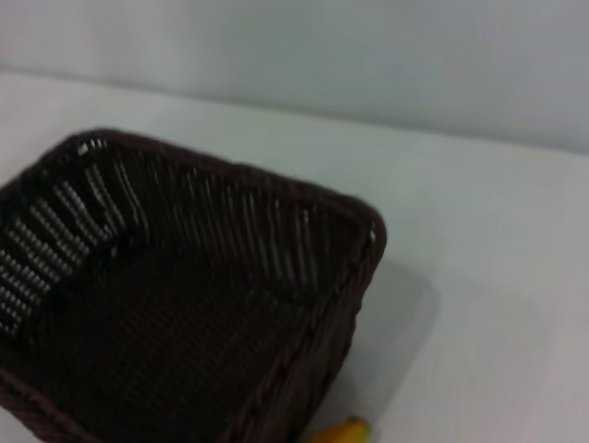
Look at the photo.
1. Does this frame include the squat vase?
nope
2. How far back is pixel (78, 396) relative to pixel (311, 343), as seen by the camera?
0.100 m
